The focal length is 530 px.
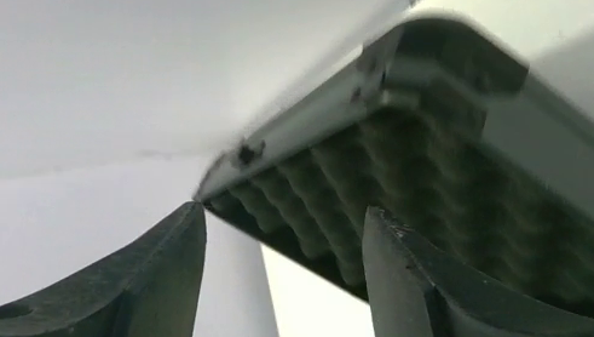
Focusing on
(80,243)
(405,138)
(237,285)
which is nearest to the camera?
(405,138)

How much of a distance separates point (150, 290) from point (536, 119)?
0.157 m

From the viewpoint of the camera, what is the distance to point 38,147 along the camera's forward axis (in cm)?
70.9

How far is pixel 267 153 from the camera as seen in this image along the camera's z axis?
0.286 m

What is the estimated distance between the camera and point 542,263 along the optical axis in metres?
0.249

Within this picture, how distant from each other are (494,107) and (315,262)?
256 millimetres

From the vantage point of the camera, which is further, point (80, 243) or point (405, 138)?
point (80, 243)

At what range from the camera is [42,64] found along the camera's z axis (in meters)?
0.474

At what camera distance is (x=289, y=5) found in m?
0.463

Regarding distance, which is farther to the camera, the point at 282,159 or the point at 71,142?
the point at 71,142

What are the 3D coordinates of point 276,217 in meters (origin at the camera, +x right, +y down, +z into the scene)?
(-0.015, 0.035, 0.381)

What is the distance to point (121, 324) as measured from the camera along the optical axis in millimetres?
75

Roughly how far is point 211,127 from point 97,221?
261 mm

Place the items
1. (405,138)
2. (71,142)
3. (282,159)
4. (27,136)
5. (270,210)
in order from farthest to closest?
1. (71,142)
2. (27,136)
3. (270,210)
4. (282,159)
5. (405,138)

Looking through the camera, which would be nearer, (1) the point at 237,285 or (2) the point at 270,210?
(2) the point at 270,210

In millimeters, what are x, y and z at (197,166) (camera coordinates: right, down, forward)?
(-182, -4, 964)

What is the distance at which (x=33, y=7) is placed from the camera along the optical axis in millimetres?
375

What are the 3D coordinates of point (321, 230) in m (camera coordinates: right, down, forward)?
(0.017, 0.042, 0.362)

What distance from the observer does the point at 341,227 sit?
33.9 cm

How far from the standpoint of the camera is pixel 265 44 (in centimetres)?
54.3

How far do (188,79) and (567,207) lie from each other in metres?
0.473

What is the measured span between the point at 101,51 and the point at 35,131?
0.753 feet

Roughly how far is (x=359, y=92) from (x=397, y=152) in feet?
0.126
